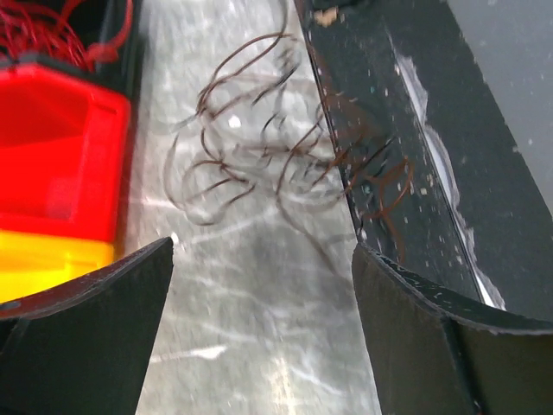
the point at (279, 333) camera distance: 0.227 meters
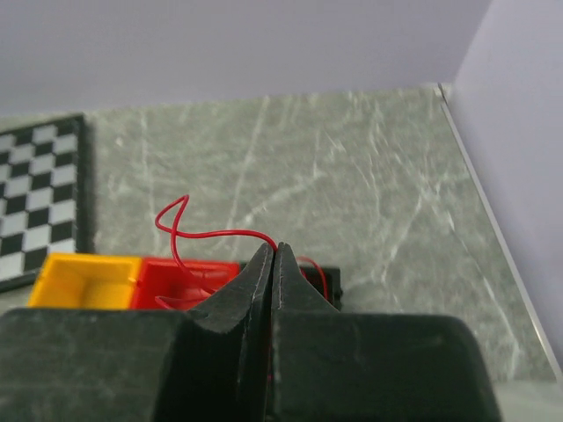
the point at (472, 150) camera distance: 0.625 meters
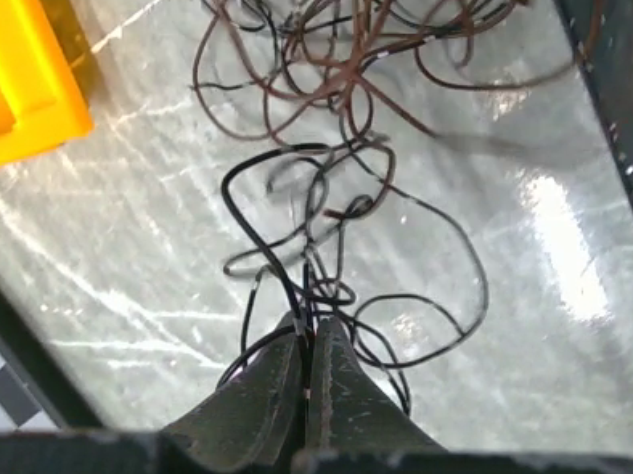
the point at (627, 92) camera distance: 0.201 meters
